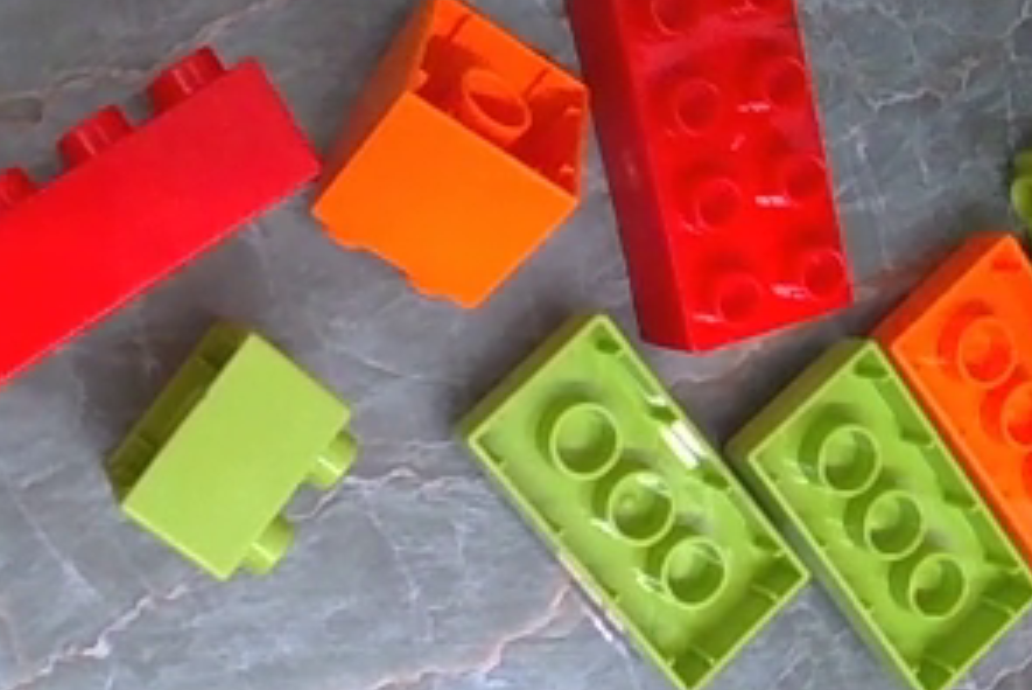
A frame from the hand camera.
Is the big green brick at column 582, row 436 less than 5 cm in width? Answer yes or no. Yes.
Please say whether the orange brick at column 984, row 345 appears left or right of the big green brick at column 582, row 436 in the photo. right
